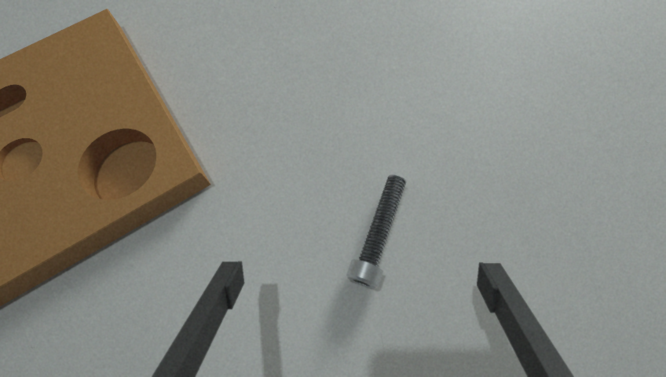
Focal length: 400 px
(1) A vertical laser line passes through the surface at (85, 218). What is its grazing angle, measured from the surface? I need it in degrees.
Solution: 90 degrees
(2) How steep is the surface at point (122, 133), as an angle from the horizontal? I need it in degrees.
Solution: 90 degrees
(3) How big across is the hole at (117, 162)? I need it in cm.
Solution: 4.0 cm
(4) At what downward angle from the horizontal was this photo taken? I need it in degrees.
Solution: 68 degrees
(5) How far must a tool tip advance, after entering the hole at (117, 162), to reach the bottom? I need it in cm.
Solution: 1.4 cm
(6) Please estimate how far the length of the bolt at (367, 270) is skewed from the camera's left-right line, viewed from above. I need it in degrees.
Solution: 69 degrees
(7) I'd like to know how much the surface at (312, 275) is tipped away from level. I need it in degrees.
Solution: 0 degrees
